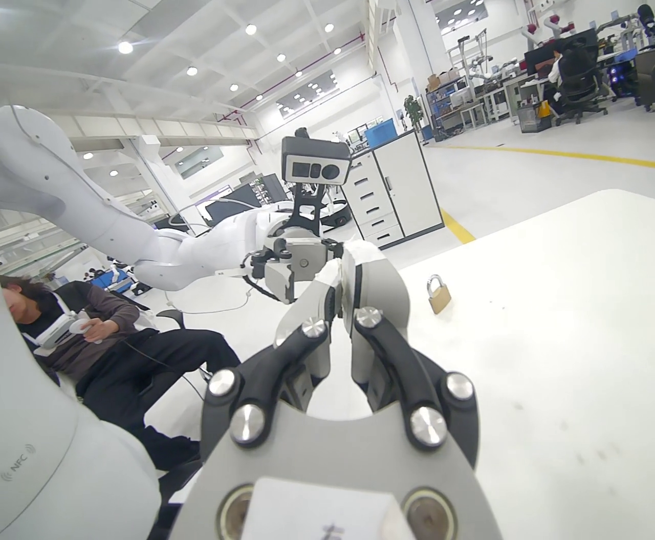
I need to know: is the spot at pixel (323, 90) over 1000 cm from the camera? no
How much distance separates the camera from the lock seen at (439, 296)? 41.1 cm
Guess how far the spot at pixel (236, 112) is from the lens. 587.6 cm
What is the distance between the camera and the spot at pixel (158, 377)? 106.2 cm
